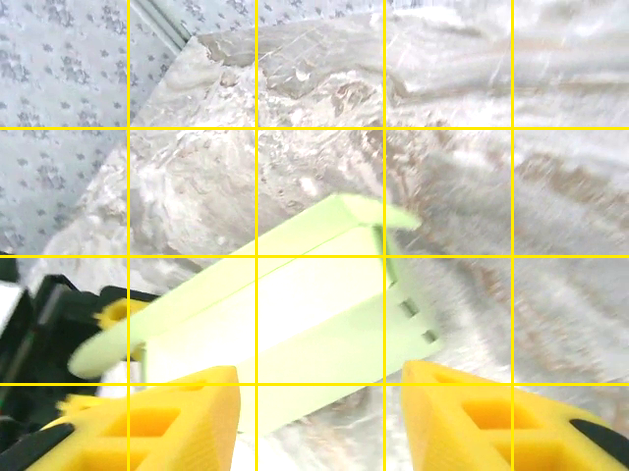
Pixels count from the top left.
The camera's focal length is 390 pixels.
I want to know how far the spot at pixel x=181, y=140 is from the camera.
The spot at pixel x=181, y=140 has a depth from the camera of 556 mm.

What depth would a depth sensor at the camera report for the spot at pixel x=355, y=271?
The scene depth at the spot at pixel x=355, y=271 is 178 mm.

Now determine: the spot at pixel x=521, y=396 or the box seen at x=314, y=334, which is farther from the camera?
Of the spot at pixel x=521, y=396 and the box seen at x=314, y=334, the one sitting further away is the box seen at x=314, y=334.

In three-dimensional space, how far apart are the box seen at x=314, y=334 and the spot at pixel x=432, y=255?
In the real scene, the box seen at x=314, y=334 and the spot at pixel x=432, y=255 are separated by 152 mm, point to point.

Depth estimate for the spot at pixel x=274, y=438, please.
The camera sees the spot at pixel x=274, y=438 at a depth of 292 mm.

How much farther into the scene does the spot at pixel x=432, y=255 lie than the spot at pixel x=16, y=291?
With the spot at pixel x=16, y=291 set to zero depth, the spot at pixel x=432, y=255 sits at 129 mm.

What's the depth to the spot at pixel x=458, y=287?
The distance between the lens and the spot at pixel x=458, y=287 is 279 mm.

